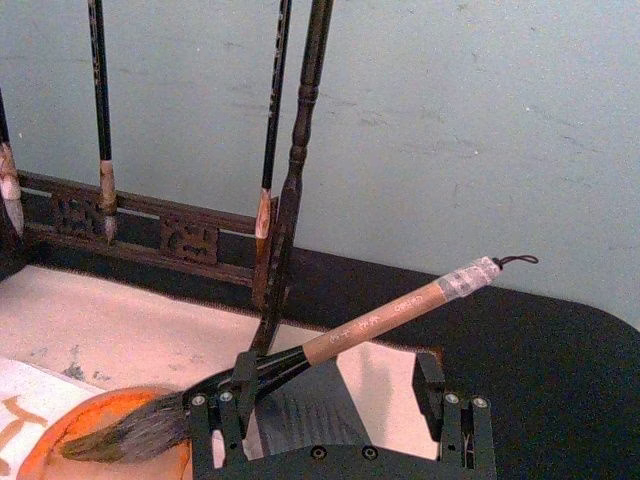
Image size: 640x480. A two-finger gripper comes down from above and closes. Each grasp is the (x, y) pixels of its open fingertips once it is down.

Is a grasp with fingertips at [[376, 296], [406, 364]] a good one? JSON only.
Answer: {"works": true}

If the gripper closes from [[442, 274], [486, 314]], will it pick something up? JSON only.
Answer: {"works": false, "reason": "off_balance"}

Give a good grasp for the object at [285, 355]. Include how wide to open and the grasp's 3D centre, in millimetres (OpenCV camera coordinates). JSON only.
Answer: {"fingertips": [[358, 315], [372, 361]], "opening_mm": 36, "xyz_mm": [26, 53, 216]}

